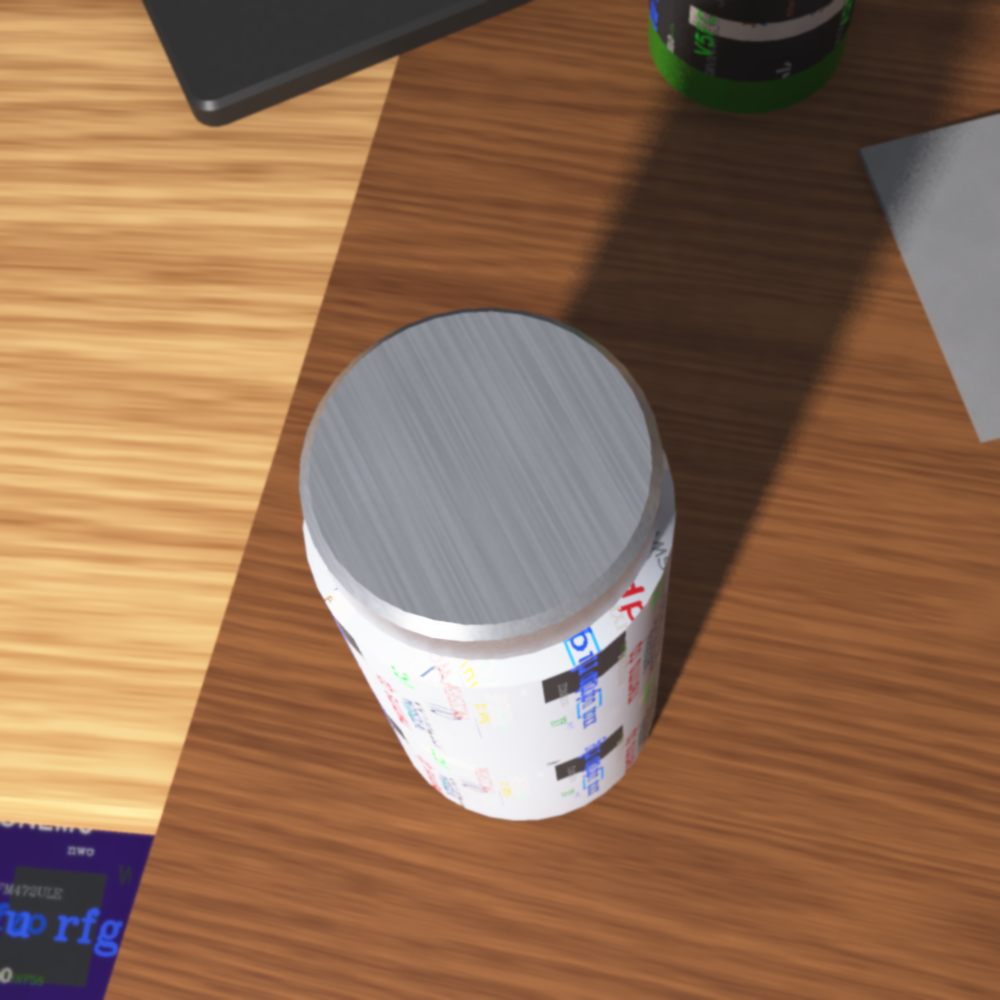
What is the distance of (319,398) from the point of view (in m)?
0.42

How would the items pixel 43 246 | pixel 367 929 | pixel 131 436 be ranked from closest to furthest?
pixel 367 929, pixel 131 436, pixel 43 246

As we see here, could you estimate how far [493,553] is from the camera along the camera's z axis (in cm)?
24.5

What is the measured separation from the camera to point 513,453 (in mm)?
252

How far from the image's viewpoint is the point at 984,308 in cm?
41.6

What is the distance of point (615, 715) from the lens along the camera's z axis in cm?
30.7

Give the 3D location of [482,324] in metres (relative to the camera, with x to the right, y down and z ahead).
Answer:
(-0.003, -0.031, 0.262)

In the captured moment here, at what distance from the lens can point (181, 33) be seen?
0.46 metres

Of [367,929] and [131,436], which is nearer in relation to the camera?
[367,929]

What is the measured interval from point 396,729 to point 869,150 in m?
0.23

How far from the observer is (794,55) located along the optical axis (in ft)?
1.40

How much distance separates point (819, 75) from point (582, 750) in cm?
23.5

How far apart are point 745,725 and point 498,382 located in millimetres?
155

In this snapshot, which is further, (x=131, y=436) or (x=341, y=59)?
(x=341, y=59)

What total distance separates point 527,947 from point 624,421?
0.16m

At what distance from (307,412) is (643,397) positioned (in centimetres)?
18.2

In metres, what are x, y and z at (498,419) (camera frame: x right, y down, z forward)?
(0.000, -0.014, 0.255)

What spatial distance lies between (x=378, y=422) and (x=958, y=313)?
22.2 centimetres

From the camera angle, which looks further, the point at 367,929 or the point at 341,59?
the point at 341,59

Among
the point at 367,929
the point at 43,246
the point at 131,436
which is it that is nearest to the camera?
the point at 367,929

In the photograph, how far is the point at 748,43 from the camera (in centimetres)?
42.1

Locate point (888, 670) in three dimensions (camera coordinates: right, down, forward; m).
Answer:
(0.099, 0.043, 0.380)

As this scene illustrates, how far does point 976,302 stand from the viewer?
417 millimetres
